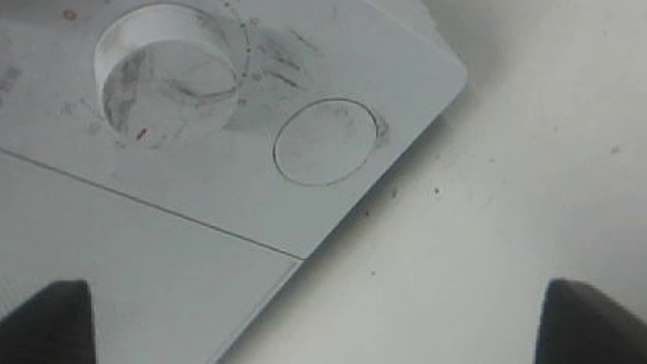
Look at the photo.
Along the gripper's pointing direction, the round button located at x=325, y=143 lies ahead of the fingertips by 133 millimeters.
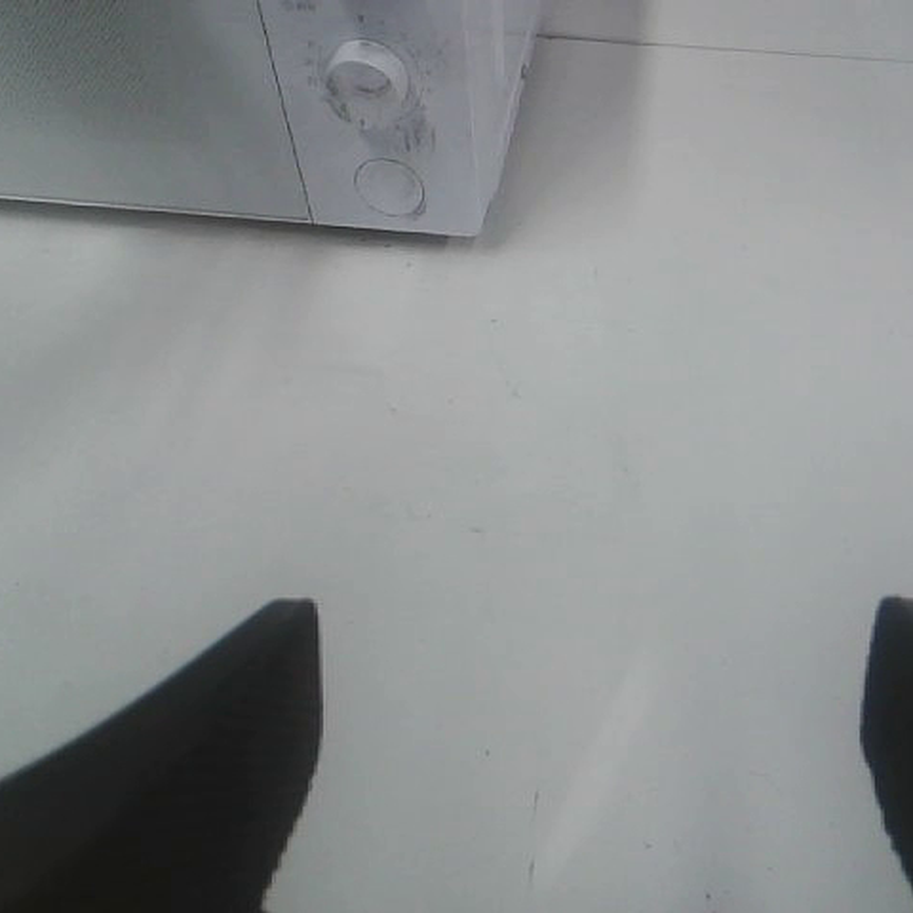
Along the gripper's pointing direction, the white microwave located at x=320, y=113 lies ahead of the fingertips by 391 millimeters.
